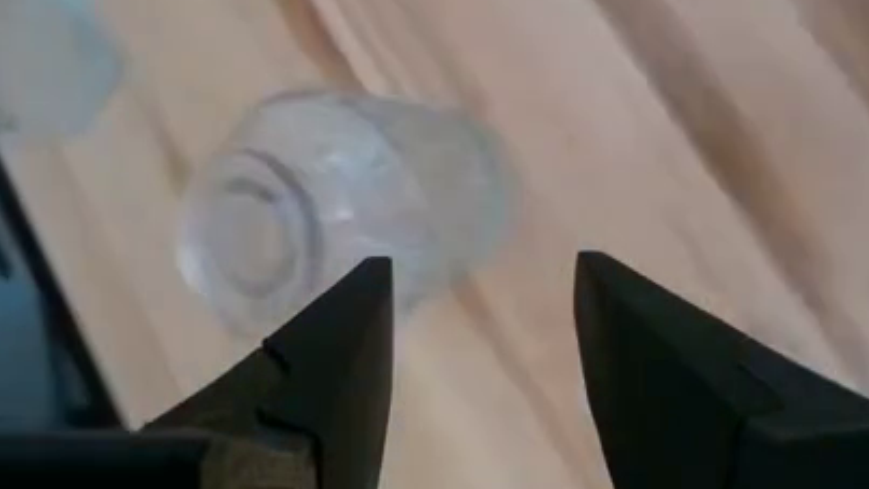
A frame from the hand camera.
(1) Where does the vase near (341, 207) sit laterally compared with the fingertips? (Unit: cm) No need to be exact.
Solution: Left 3 cm.
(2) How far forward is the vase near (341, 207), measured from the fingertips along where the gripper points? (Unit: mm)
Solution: 58 mm.
